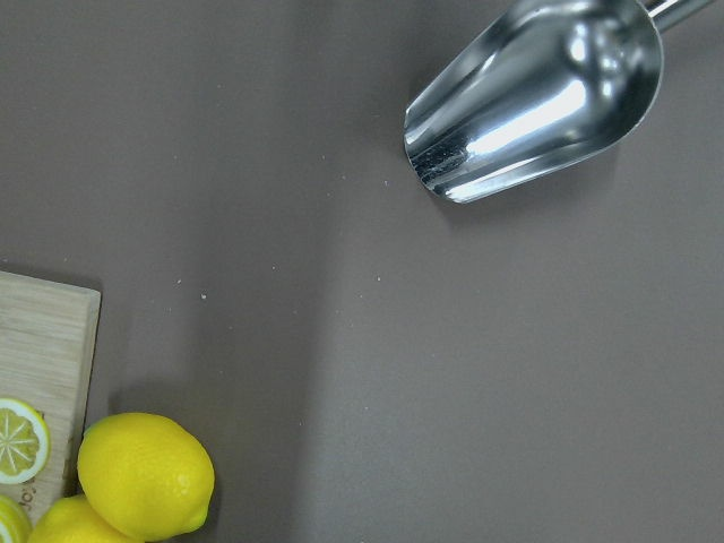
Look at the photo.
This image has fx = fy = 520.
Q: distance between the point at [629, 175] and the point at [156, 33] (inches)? 12.6
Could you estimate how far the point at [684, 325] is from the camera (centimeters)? 33.5
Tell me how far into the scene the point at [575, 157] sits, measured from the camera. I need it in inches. 12.1
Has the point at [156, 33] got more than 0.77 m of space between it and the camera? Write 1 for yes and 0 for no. 0
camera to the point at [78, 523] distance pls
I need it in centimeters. 31.4
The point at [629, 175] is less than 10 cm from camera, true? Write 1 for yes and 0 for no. 0
